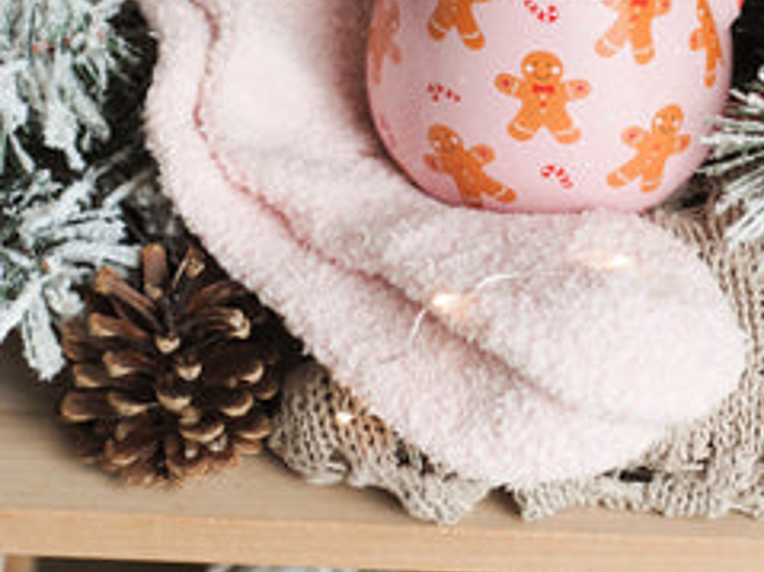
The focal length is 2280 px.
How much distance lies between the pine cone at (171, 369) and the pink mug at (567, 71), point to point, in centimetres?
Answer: 13.7 cm
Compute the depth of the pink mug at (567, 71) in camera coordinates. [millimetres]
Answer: 594 mm
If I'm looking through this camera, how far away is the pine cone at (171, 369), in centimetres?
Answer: 61.9 cm
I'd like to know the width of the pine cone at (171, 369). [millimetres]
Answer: 60 mm
